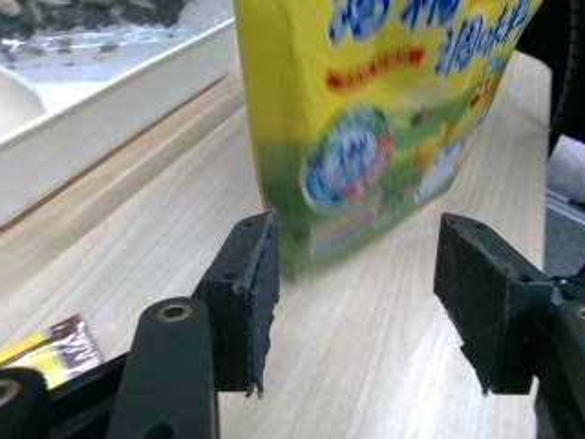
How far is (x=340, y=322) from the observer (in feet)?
0.655

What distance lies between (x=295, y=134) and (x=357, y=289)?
10.6 cm

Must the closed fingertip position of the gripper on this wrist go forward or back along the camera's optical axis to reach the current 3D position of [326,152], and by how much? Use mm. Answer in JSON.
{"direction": "forward", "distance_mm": 39}

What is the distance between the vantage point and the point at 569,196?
1.290 metres

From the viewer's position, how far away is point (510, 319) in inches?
2.75

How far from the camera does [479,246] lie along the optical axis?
82 mm

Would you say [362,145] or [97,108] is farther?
[97,108]

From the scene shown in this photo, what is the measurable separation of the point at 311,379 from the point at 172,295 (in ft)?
0.252

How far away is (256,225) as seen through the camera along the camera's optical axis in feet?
0.323

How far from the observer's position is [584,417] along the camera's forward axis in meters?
0.052

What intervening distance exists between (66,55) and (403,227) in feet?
0.777

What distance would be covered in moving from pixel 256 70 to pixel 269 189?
0.166ft

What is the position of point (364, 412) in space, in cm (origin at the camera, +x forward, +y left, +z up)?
(17.5, -3.2, -8.6)

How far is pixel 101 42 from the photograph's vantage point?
26.2cm

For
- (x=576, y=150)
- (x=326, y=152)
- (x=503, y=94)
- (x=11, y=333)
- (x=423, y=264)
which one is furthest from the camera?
(x=576, y=150)

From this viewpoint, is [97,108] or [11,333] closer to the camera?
[11,333]

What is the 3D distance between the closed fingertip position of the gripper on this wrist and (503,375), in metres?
0.050

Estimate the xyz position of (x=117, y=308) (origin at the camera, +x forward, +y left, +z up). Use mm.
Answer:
(187, 79, -40)

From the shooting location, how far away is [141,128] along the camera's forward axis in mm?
250

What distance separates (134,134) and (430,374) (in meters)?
0.215

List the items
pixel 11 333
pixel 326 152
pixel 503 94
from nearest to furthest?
pixel 326 152 → pixel 11 333 → pixel 503 94

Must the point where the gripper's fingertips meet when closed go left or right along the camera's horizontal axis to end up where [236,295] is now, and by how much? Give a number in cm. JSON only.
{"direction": "left", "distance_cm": 2.9}

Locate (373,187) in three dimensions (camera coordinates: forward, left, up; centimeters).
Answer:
(18.9, -3.9, 1.5)

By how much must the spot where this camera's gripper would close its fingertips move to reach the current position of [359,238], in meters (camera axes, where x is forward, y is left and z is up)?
(0.107, -0.019, -0.003)

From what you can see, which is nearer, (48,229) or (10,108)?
(10,108)

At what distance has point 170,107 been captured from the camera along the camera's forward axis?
26.4cm
